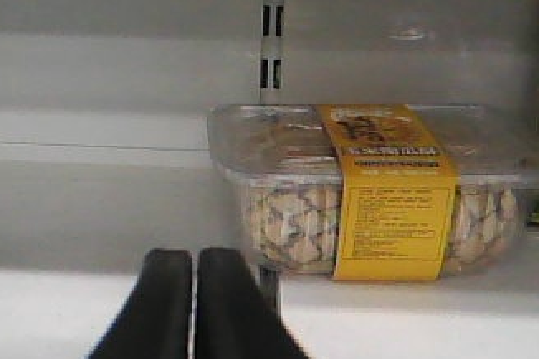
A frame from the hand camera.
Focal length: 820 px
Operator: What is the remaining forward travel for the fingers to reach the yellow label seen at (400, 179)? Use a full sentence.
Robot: Along the gripper's pointing direction, the yellow label seen at (400, 179) lies ahead of the fingertips by 37.2 centimeters.
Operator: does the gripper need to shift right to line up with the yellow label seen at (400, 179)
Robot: Yes
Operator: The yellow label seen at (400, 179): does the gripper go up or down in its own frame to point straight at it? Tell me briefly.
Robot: Go down.
